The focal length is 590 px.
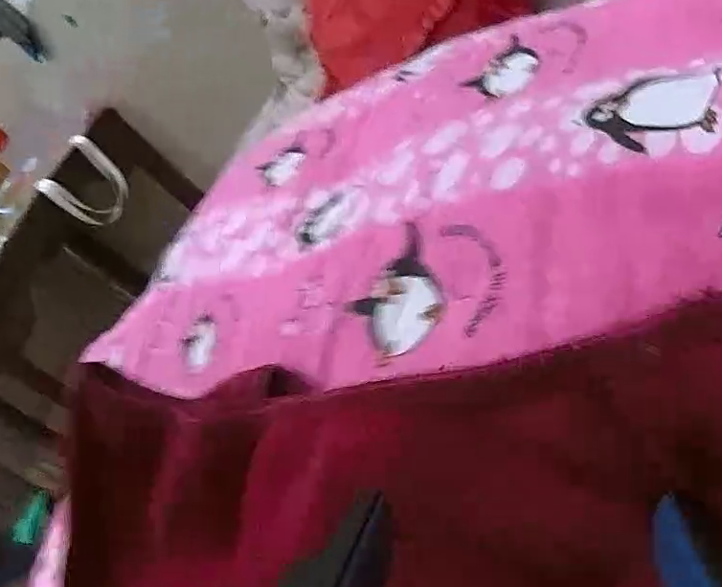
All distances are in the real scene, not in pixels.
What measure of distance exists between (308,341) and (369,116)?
0.19 metres

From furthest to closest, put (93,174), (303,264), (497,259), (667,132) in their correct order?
(93,174) > (303,264) > (497,259) > (667,132)

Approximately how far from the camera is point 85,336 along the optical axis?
236.5cm

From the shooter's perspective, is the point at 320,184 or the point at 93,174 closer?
the point at 320,184

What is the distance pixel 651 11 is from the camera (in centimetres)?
22.1

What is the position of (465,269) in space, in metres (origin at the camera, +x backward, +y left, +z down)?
(-0.196, -0.035, -0.008)

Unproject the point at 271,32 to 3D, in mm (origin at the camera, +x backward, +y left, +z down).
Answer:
(-945, 174, -446)

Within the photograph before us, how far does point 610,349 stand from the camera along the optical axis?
140 millimetres

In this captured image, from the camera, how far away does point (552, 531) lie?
132 millimetres

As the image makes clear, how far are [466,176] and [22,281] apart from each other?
167.6 centimetres

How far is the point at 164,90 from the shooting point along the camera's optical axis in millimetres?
1623

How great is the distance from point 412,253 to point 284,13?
82.0 centimetres

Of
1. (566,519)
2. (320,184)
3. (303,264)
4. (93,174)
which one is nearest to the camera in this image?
(566,519)

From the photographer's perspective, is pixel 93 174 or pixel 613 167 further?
pixel 93 174

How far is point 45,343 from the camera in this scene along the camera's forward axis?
7.252 feet

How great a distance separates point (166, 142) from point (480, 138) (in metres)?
1.77

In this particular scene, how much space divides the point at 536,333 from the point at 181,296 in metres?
0.31

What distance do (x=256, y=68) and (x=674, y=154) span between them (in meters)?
1.47

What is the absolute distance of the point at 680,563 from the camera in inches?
3.27

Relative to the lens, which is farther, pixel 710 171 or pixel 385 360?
pixel 385 360

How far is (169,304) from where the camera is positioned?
1.405 feet

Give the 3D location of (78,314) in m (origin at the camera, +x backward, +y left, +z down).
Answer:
(-2.353, 1.239, 0.058)

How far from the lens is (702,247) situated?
14.1cm
